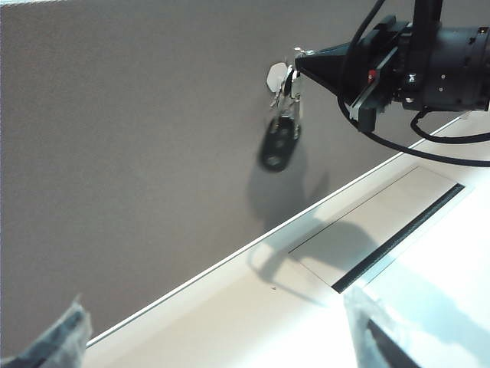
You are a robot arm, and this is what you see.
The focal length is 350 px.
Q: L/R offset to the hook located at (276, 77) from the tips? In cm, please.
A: It comes to 3.3 centimetres right.
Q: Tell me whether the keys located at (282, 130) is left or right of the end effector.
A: Easy: right.
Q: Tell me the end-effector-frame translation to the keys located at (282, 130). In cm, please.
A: It's 4.3 centimetres right, 6.9 centimetres down and 34.0 centimetres forward.
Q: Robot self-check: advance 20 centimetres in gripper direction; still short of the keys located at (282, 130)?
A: yes
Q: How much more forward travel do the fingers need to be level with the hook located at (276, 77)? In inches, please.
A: Roughly 12.6 inches ahead of the tips.
